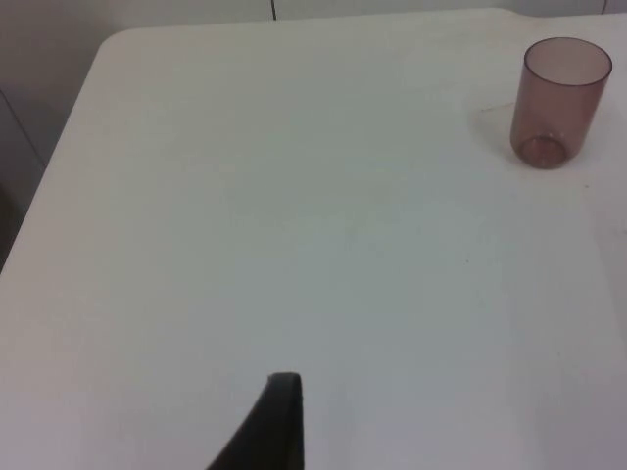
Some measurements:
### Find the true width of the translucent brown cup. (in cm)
6.5 centimetres

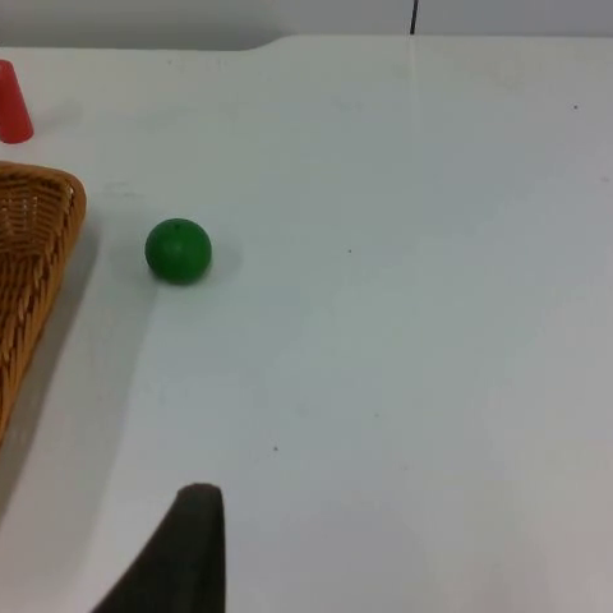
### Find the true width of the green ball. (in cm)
4.3 centimetres

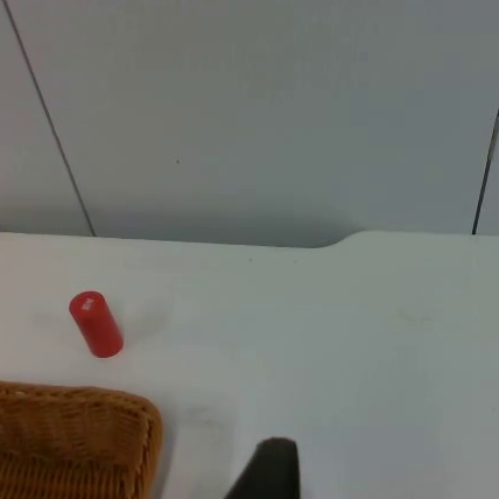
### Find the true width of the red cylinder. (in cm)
2.7 centimetres

